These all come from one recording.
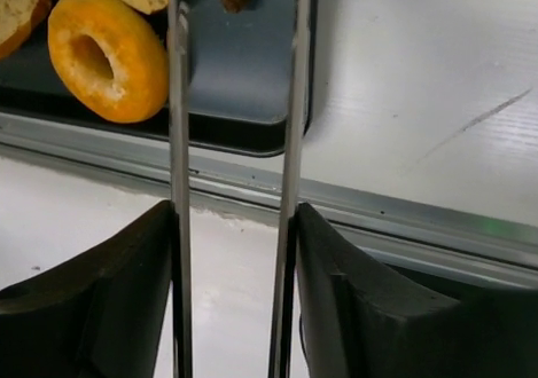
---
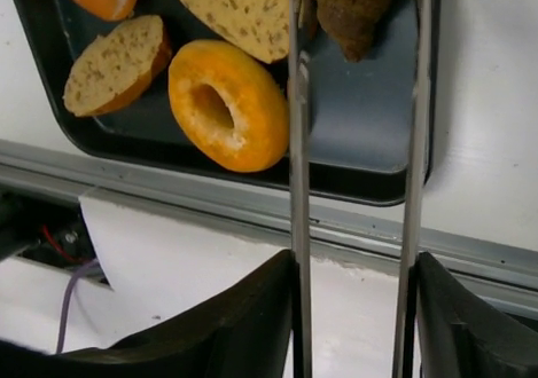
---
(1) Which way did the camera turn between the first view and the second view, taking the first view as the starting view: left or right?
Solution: left
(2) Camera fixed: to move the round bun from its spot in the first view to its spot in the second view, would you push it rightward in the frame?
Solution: yes
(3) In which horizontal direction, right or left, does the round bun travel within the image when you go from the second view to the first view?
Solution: left
